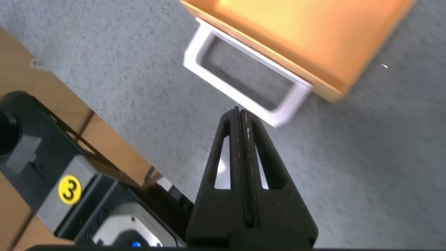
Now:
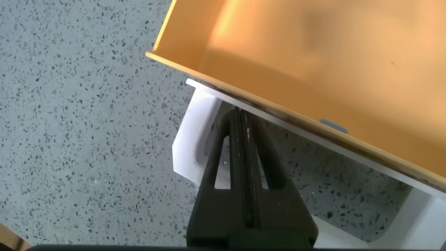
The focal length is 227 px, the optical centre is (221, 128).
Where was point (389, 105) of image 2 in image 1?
[300, 49]
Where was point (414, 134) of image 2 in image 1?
[309, 64]
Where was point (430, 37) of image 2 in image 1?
[325, 15]
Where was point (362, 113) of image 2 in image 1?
[285, 52]
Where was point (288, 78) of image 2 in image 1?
[252, 30]
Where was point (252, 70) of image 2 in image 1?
[234, 25]
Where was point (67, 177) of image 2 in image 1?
[125, 77]
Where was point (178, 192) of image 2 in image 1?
[184, 89]
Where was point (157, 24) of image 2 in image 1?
out of view
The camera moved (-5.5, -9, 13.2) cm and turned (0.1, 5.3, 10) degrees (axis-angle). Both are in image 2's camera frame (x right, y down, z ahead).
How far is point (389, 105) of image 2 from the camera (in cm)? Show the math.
Match in image 1: (300, 49)
Lens distortion: small
With the camera's turn undone = (300, 49) rotated by (-0.1, -5.3, -10) degrees = (263, 41)
Parallax in x = 263 - 389 = -126 px
Pixels from centre = 263 - 221 = 42 px
Depth = (focal length * move right - pixels from centre * move ahead) / parallax = (227 * (-5.5) - 42 * 13.2) / (-126) = (-1248.5 - 554.4) / (-126) = -1802.9 / (-126) = 14.3 cm
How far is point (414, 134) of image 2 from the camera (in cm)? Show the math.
Match in image 1: (309, 64)
Lens distortion: small
With the camera's turn undone = (309, 64) rotated by (-0.1, -5.3, -10) degrees = (274, 54)
Parallax in x = 274 - 414 = -140 px
Pixels from centre = 274 - 221 = 53 px
Depth = (focal length * move right - pixels from centre * move ahead) / parallax = (227 * (-5.5) - 53 * 13.2) / (-140) = (-1248.5 - 699.6) / (-140) = -1948.1 / (-140) = 13.9 cm
